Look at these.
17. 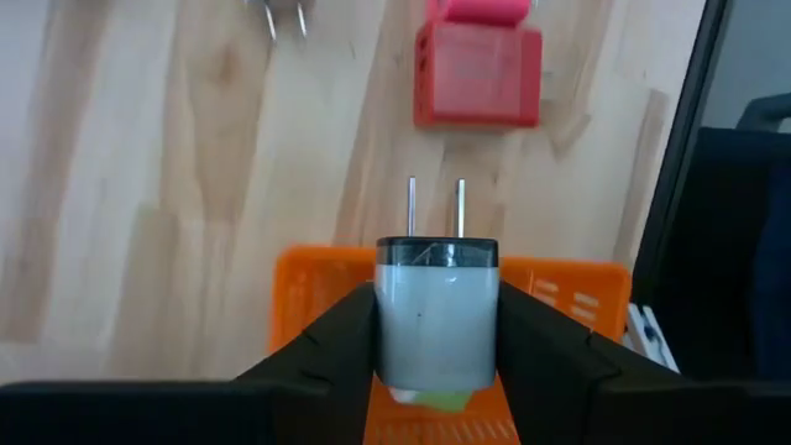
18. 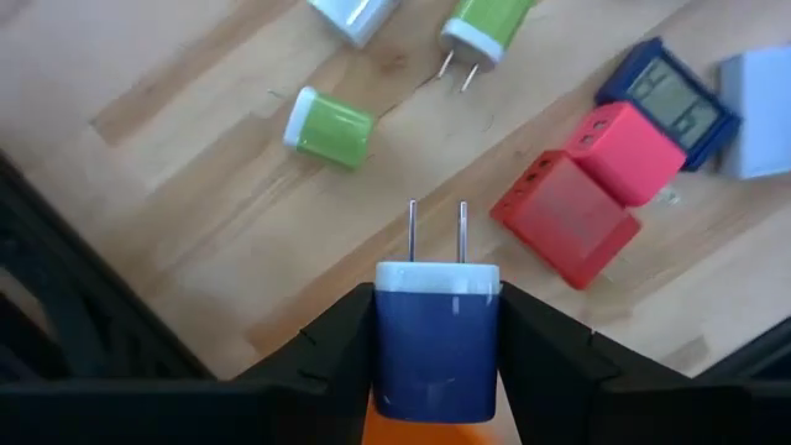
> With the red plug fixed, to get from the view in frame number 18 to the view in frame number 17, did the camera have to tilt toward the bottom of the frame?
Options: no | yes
yes
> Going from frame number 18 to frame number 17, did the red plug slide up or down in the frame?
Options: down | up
up
